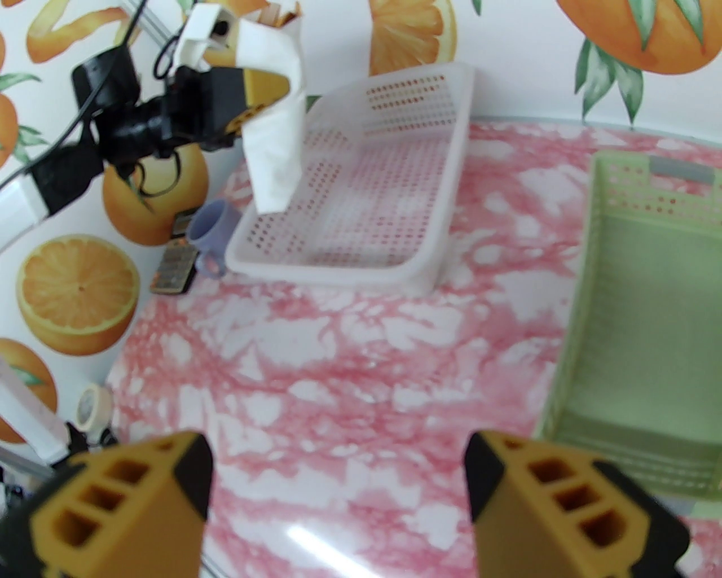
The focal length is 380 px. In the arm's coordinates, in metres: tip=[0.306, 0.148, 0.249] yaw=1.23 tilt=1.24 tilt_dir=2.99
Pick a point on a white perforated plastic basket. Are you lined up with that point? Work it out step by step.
White perforated plastic basket: at (367, 219)
Going straight down, the gripper lands at: (482, 498)
Error right in the picture: about -0.079 m
Error up in the picture: about 0.360 m
Picture right, in the arm's axes = (cos(yaw), sin(yaw)) = (cos(1.23), sin(1.23)) = (0.334, 0.942)
Picture up, in the arm's axes = (-sin(yaw), cos(yaw)) = (-0.942, 0.334)
Move = error right * picture right + error up * picture up = -0.079 * (0.334, 0.942) + 0.360 * (-0.942, 0.334) = (-0.366, 0.046) m
Goal = tip + move = (0.306, 0.148) + (-0.366, 0.046) = (-0.060, 0.194) m
Length of the move = sqrt((-0.366)^2 + 0.046^2) = 0.369 m
Lined up (within 0.02 m)? 0.369 >= 0.02, so no
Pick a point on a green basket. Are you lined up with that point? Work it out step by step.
Green basket: at (635, 396)
Going straight down, the gripper lands at: (482, 498)
Error right in the picture: about 0.151 m
Error up in the picture: about 0.044 m
Picture right, in the arm's axes = (cos(yaw), sin(yaw)) = (cos(1.23), sin(1.23)) = (0.334, 0.942)
Picture up, in the arm's axes = (-sin(yaw), cos(yaw)) = (-0.942, 0.334)
Move = error right * picture right + error up * picture up = 0.151 * (0.334, 0.942) + 0.044 * (-0.942, 0.334) = (0.009, 0.157) m
Goal = tip + move = (0.306, 0.148) + (0.009, 0.157) = (0.315, 0.305) m
Length of the move = sqrt(0.009^2 + 0.157^2) = 0.157 m
Lined up (within 0.02 m)? 0.157 >= 0.02, so no
